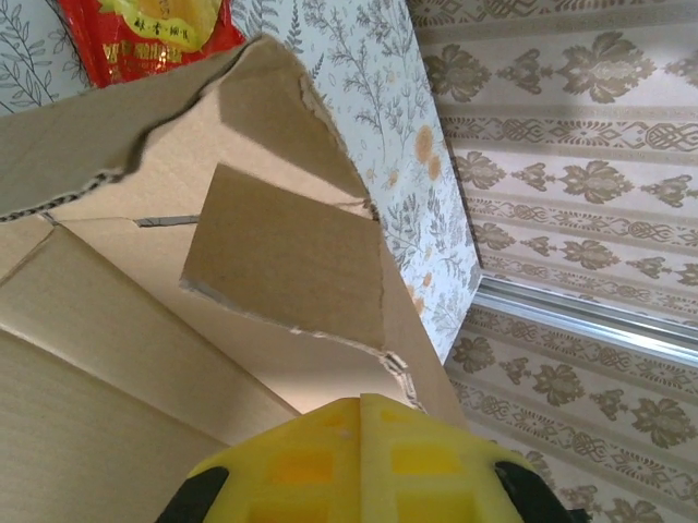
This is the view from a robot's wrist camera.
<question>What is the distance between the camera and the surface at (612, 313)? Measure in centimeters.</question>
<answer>64.5 centimeters</answer>
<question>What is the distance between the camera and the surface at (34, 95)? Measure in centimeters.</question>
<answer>18.0 centimeters</answer>
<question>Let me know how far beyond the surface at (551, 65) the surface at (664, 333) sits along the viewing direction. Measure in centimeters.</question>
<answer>22.5 centimeters</answer>
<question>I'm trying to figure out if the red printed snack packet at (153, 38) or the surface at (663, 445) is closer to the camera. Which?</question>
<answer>the red printed snack packet at (153, 38)</answer>
